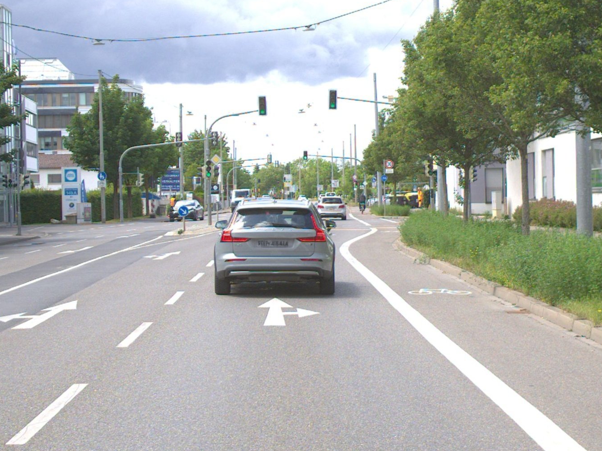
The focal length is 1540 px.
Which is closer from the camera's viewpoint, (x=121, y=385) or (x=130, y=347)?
(x=121, y=385)

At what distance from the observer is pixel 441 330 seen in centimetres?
1673

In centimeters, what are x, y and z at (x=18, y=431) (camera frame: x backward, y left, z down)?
(-983, 181, 131)

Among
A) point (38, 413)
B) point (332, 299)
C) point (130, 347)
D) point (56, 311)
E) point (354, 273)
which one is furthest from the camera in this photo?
point (354, 273)

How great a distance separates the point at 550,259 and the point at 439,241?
18.4 meters

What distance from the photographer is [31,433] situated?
9.68 meters

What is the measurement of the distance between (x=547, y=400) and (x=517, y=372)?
1.63 meters

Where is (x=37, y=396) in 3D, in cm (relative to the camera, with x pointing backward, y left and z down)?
(-1156, 198, 128)

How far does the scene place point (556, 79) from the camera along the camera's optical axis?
73.8ft

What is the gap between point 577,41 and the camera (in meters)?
21.7

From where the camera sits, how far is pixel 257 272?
73.7ft

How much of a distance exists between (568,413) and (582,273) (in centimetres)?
939

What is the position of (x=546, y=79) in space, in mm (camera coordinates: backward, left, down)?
(-22517, -3582, -2117)

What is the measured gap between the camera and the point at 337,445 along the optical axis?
9186 mm

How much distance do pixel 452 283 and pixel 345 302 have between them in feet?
13.9

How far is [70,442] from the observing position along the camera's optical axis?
933 centimetres

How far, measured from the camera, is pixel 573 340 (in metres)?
15.5

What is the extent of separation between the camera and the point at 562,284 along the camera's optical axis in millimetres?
19659

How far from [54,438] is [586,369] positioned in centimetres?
540

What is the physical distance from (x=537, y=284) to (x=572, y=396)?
34.3 ft

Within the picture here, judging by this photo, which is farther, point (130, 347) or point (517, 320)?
point (517, 320)

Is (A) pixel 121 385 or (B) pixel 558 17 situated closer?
(A) pixel 121 385

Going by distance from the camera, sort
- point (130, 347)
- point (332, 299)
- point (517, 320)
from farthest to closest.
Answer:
point (332, 299)
point (517, 320)
point (130, 347)
